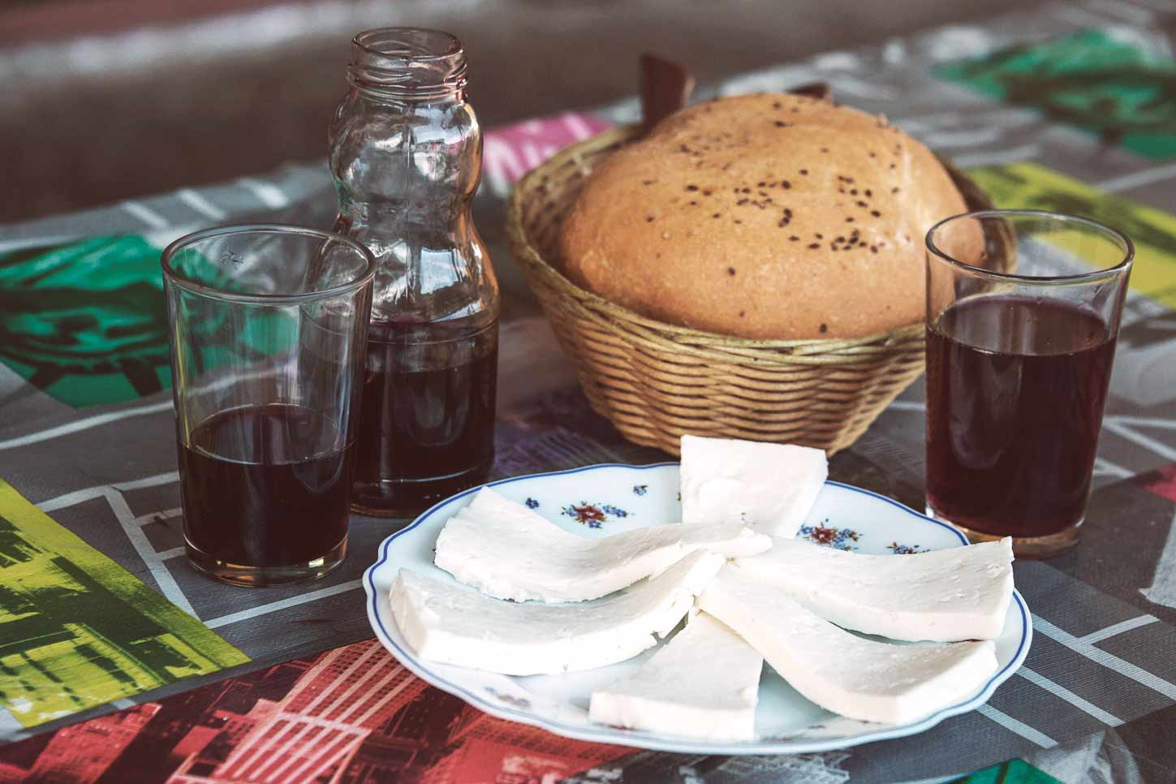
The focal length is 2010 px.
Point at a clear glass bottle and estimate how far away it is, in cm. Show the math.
Position in the image: (416, 270)
Edge pixels: (402, 28), (431, 503)
Apparent size = sqrt((431 - 402)^2 + (503 - 28)^2) = 476 px
Real size ≈ 16.5 cm
Distance from the camera = focal length * real size / apparent size = 2010 * 16.5 / 476 = 69.7 cm
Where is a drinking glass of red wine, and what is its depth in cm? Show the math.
Position in the image: (264, 394)
Edge pixels: (264, 584), (269, 228)
Apparent size = sqrt((269 - 264)^2 + (584 - 228)^2) = 356 px
Real size ≈ 11.6 cm
Distance from the camera = focal length * real size / apparent size = 2010 * 11.6 / 356 = 65.5 cm
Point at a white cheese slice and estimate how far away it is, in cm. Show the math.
Position in the image: (566, 556)
Edge pixels: (437, 551), (770, 544)
Apparent size = sqrt((770 - 437)^2 + (551 - 544)^2) = 333 px
Real size ≈ 10.7 cm
Distance from the camera = focal length * real size / apparent size = 2010 * 10.7 / 333 = 64.6 cm
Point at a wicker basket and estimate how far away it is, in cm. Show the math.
Position in the image: (694, 359)
Edge pixels: (514, 256), (870, 419)
Apparent size = sqrt((870 - 514)^2 + (419 - 256)^2) = 392 px
Real size ≈ 14.4 cm
Distance from the camera = focal length * real size / apparent size = 2010 * 14.4 / 392 = 73.8 cm
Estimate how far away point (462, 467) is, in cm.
72.1
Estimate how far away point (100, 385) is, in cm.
81.3
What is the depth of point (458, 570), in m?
0.64
